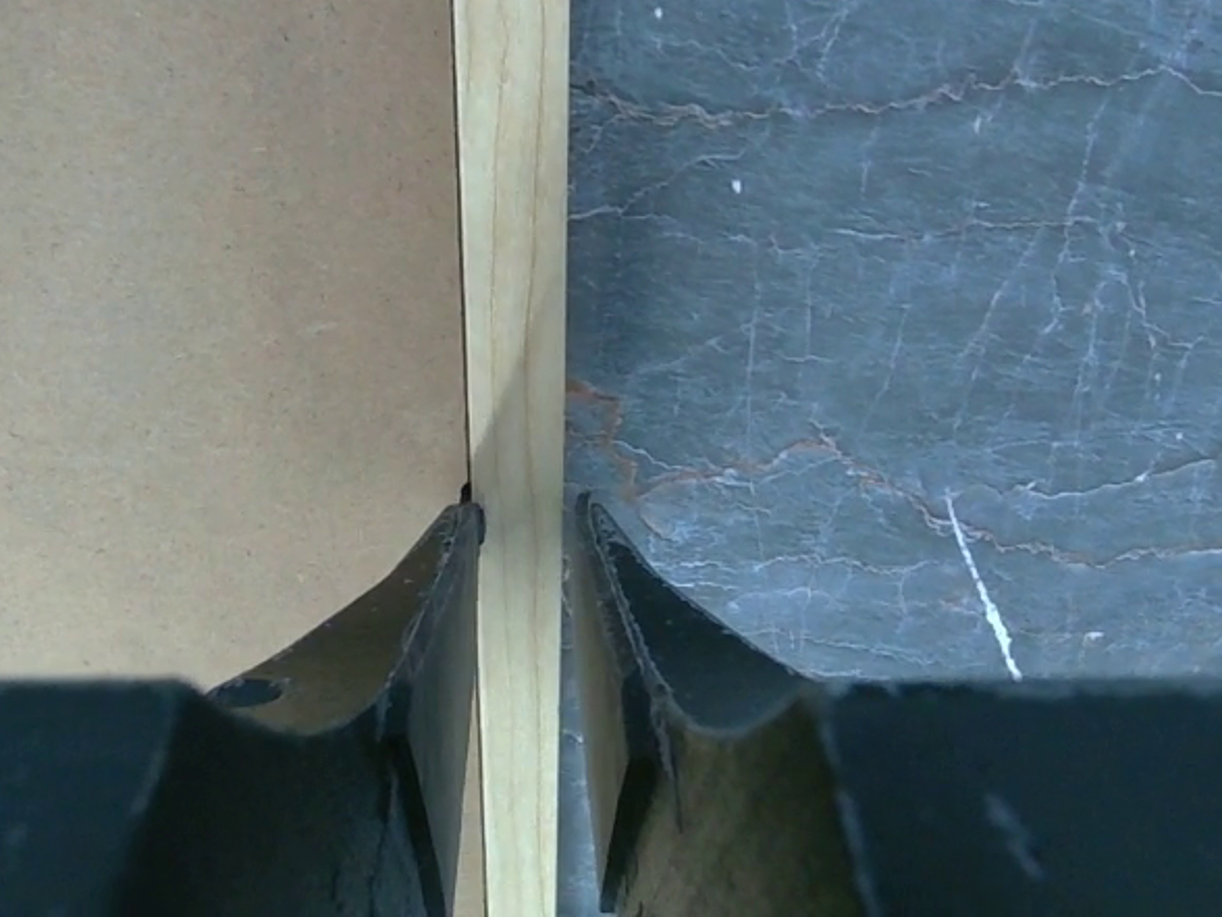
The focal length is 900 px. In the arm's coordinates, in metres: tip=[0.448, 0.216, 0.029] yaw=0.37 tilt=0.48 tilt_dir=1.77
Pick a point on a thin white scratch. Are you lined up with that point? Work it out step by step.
Thin white scratch: pixel (994, 616)
Spot straight below the gripper: (520, 499)
Gap right in the image ≈ 0.101 m
Gap up in the image ≈ -0.038 m
Image right, in the arm's axes = (cos(yaw), sin(yaw)) = (cos(0.37), sin(0.37)) = (0.932, 0.362)
Image up, in the arm's axes = (-sin(yaw), cos(yaw)) = (-0.362, 0.932)
Move = gap right · image right + gap up · image up = 0.101 · (0.932, 0.362) + (-0.038) · (-0.362, 0.932) = (0.108, 0.001) m
Target = tip + move = (0.448, 0.216) + (0.108, 0.001) = (0.556, 0.217) m
Distance to move = √(0.108² + 0.001²) = 0.108 m
Lined up (within 0.02 m)? 0.108 ≥ 0.02, so no
